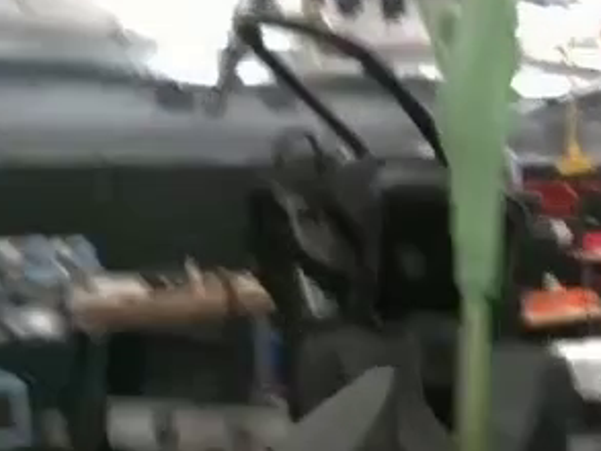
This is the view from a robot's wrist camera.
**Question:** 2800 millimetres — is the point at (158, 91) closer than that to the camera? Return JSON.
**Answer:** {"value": false}

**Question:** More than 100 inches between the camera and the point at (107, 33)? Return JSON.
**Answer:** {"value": true}

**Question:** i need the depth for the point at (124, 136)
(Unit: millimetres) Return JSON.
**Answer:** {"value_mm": 4759}

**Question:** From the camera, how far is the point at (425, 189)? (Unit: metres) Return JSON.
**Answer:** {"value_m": 0.197}

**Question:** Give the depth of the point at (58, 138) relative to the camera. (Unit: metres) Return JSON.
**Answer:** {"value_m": 4.751}

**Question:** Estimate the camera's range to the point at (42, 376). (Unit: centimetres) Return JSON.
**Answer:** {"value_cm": 240.4}

